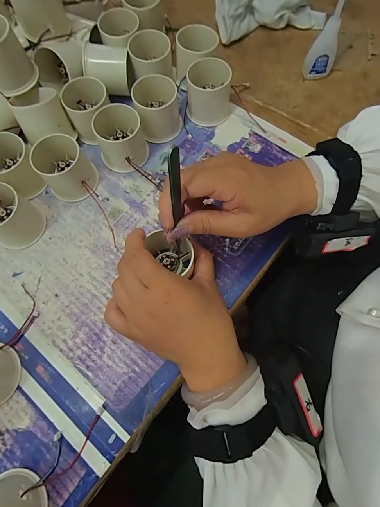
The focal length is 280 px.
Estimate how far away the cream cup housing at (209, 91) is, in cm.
33.4
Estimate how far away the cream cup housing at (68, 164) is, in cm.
31.0
